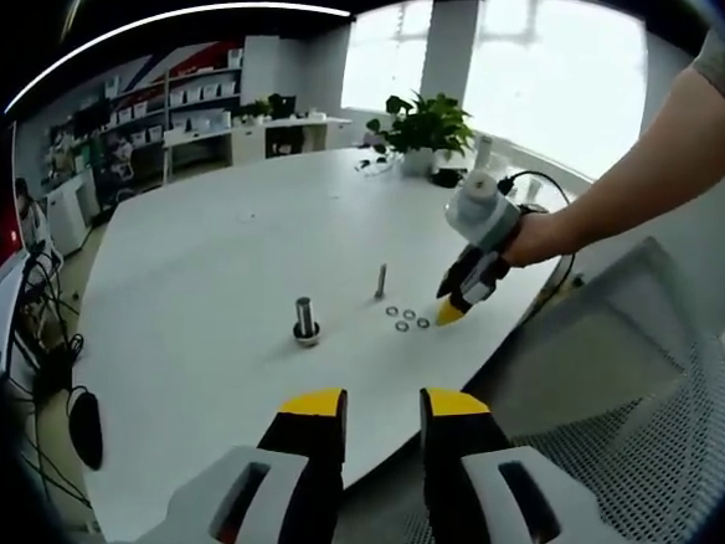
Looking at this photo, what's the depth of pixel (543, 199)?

42.5 inches.

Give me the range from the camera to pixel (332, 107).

153.1 inches.

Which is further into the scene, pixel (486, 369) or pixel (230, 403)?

Pixel (486, 369).

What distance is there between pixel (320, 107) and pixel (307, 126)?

44.9 inches.

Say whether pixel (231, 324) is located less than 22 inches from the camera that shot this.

Yes.

